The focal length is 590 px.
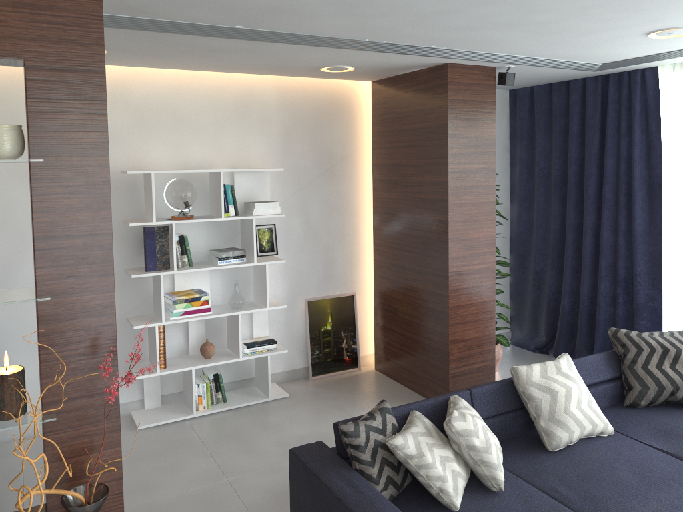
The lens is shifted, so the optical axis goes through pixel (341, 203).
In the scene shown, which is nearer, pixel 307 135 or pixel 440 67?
pixel 440 67

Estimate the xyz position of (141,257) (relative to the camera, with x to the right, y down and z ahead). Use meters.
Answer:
(-1.49, 0.40, 4.37)

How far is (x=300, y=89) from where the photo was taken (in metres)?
4.92

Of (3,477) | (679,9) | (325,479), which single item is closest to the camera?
(325,479)

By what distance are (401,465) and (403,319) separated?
6.98 ft

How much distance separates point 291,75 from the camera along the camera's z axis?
15.4 ft

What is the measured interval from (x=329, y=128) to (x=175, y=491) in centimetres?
298

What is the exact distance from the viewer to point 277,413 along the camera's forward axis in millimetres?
4390

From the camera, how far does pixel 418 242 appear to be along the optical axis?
4.60 m

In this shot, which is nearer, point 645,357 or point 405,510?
point 405,510

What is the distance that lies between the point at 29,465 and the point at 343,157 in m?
3.19

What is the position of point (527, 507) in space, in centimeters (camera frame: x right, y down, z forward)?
(83, 135, 262)

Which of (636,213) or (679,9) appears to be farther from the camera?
(636,213)

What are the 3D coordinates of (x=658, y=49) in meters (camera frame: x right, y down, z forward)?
(2.06, -1.00, 3.82)

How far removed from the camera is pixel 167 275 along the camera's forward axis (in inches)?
176

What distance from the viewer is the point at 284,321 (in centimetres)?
496

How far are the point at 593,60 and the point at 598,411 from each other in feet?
7.82

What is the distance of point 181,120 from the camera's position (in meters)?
4.46

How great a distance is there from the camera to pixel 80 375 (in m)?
1.45

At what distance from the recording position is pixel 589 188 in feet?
16.6

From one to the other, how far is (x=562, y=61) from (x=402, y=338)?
8.10ft

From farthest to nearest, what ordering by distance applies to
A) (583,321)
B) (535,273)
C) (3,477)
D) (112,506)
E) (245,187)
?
(535,273)
(583,321)
(245,187)
(3,477)
(112,506)

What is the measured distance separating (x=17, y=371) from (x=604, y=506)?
247 cm
